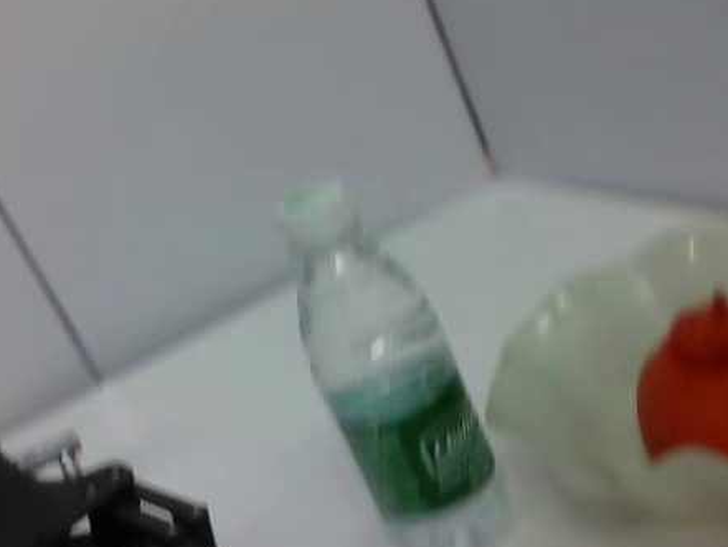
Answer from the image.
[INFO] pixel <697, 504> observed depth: 39.7 centimeters
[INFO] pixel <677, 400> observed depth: 41.3 centimeters
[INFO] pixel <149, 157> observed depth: 81.6 centimeters
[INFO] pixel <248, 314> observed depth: 84.0 centimeters
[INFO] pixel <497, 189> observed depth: 89.5 centimeters
